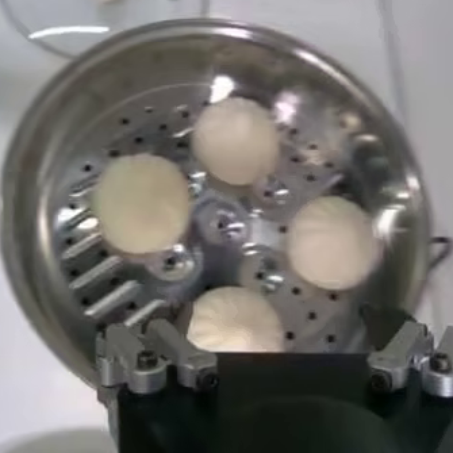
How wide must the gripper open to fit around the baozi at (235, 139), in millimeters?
About 75 mm
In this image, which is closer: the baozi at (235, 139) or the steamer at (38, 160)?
The steamer
